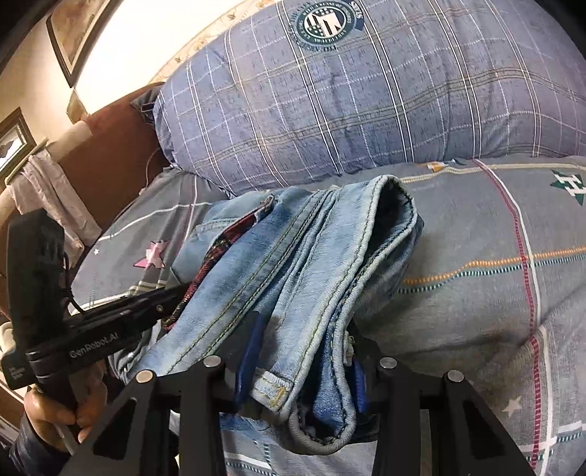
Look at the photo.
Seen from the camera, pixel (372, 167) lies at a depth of 42.8 cm.
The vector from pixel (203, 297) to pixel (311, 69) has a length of 45.2 cm.
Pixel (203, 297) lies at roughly 12.6 cm from the camera.
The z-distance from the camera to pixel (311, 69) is 37.2 cm.
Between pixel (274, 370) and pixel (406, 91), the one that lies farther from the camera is pixel (406, 91).
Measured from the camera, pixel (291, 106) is 42.5 cm away.
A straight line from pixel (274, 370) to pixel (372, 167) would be 43.0 cm long.
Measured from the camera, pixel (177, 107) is 53.1 cm away.
